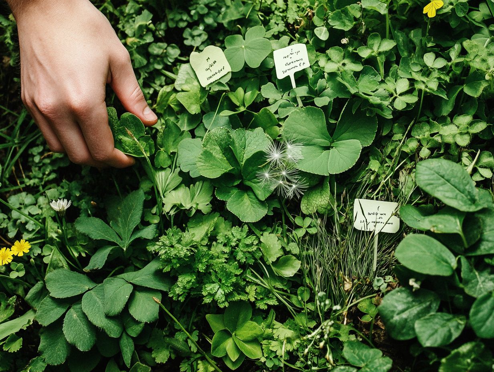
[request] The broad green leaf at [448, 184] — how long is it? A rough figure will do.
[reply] approximately 7 cm
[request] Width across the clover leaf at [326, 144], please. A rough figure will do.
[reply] approximately 9 cm
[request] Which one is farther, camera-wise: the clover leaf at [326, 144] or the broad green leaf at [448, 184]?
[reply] the clover leaf
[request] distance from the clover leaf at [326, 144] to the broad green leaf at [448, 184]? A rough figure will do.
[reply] approximately 13 cm
